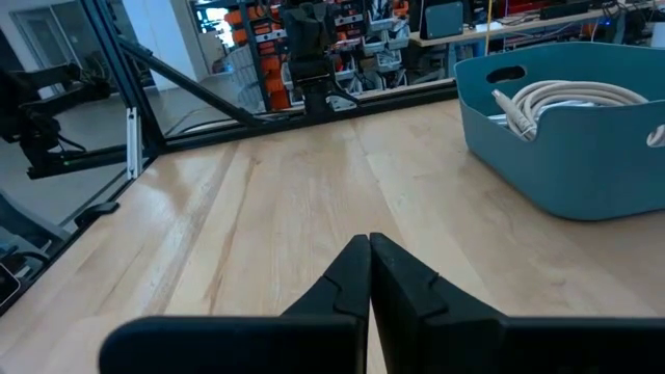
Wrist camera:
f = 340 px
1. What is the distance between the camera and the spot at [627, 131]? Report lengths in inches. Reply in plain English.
The camera is 10.0 inches from the spot at [627, 131].
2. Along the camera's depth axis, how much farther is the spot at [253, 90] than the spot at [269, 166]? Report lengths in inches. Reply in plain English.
Close to 88.1 inches.
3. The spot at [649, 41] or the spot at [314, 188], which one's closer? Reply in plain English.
The nearer one is the spot at [314, 188].
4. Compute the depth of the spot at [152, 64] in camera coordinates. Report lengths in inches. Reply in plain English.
It's 25.4 inches away.
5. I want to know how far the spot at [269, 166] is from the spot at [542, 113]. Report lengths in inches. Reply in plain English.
Best guess: 16.0 inches.
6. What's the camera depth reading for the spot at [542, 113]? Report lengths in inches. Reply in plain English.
I'd say 11.1 inches.
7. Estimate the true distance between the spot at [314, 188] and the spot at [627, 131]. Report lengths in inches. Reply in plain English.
Around 13.3 inches.
